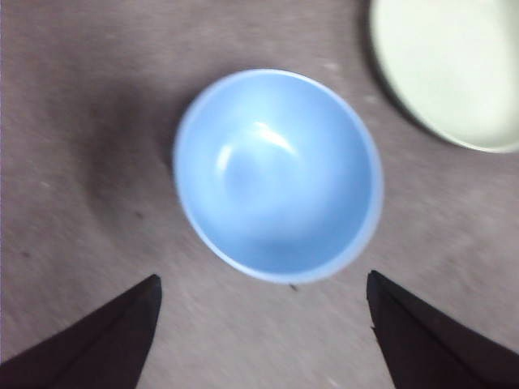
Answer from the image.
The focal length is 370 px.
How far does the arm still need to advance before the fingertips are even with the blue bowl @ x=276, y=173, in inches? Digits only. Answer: 6.6
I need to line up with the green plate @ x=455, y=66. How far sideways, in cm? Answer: right 18.0
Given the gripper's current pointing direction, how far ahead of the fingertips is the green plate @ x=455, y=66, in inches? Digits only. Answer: 10.6
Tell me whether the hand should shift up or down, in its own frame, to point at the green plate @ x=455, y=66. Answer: up
